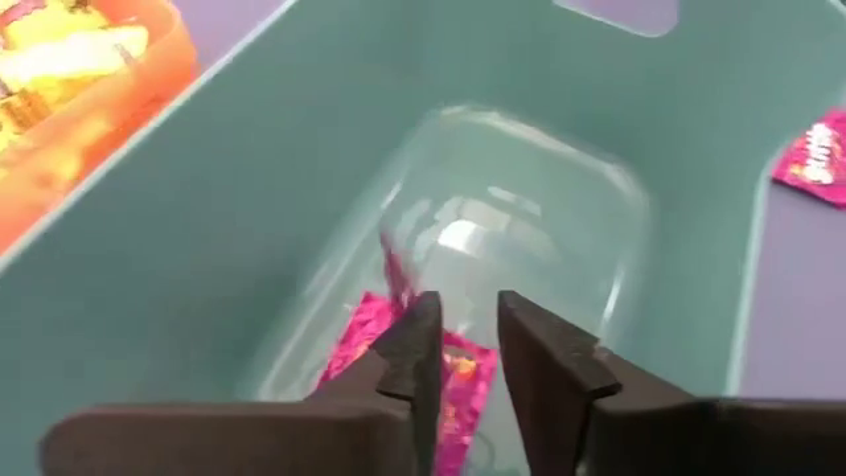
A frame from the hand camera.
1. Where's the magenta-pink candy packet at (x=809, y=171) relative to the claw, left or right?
Right
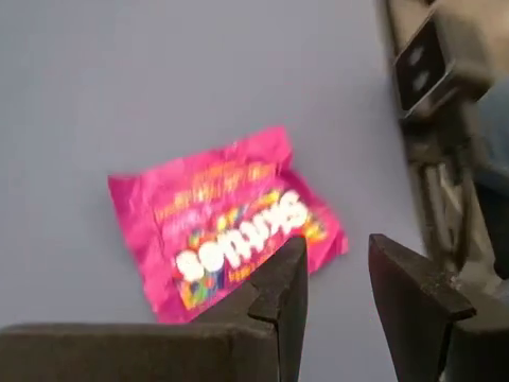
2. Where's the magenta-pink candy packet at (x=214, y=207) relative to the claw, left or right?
Left
